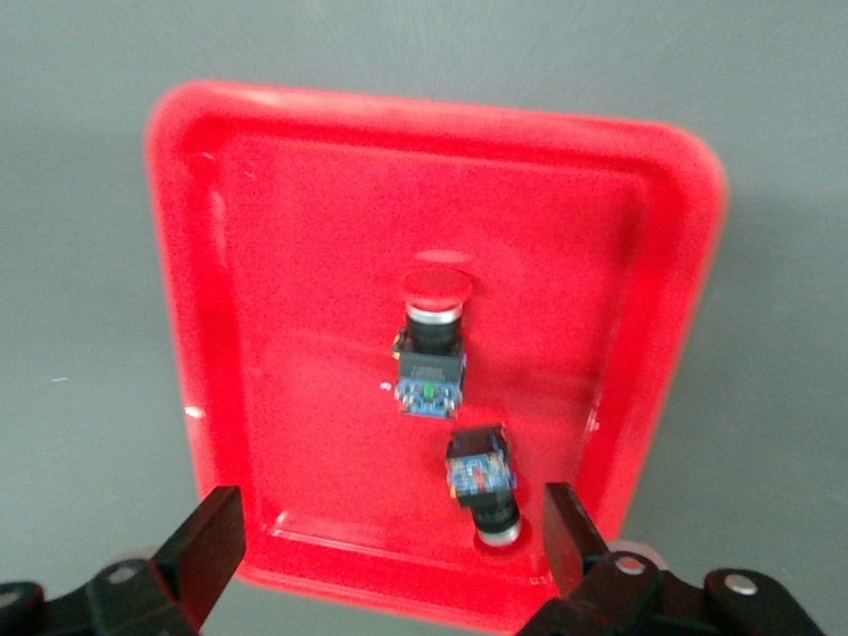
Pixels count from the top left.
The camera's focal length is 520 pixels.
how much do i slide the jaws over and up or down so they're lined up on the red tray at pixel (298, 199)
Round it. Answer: Correction is 6 centimeters left and 12 centimeters up.
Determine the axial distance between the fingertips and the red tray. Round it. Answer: 12 centimeters in the pointing direction.
